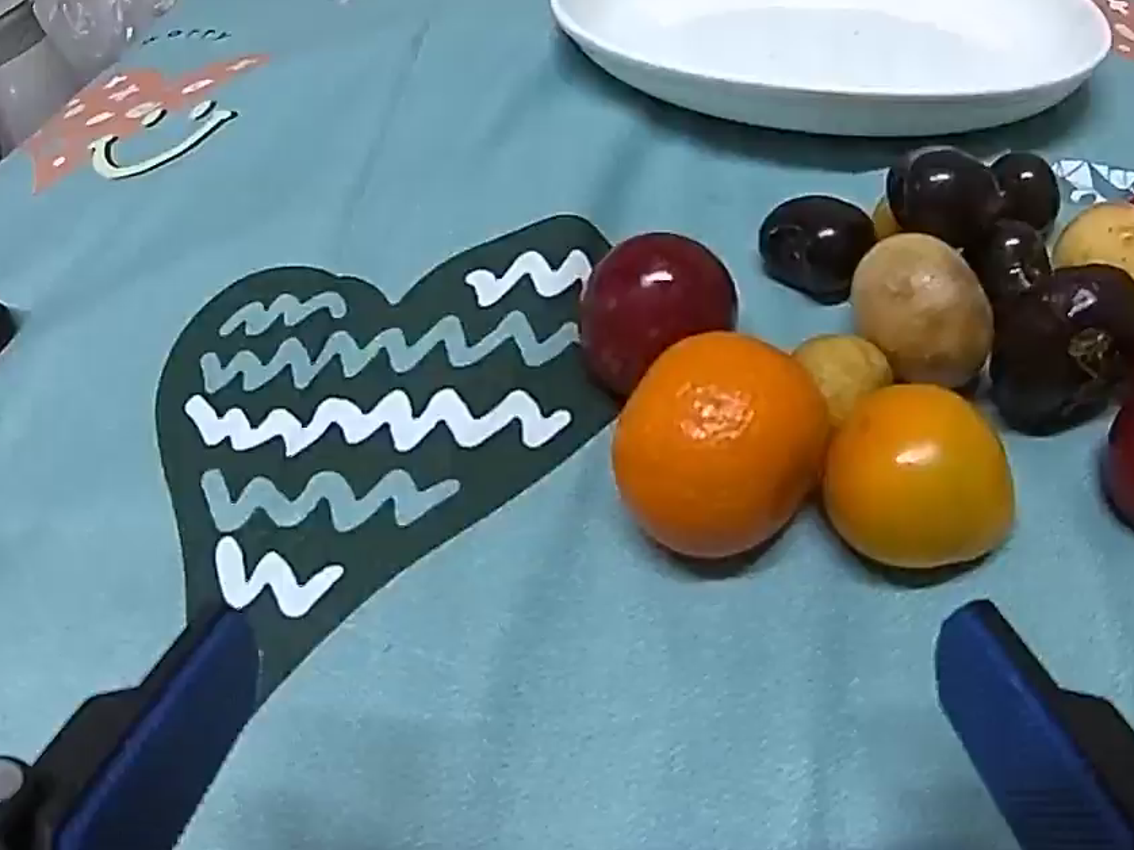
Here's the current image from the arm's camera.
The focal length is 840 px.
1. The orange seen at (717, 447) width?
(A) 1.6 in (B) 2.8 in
(A)
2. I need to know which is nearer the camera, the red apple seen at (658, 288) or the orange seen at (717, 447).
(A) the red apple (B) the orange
(B)
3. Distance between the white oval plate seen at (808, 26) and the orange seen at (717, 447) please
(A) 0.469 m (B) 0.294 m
(B)
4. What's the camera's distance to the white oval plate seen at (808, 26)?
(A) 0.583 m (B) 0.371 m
(B)
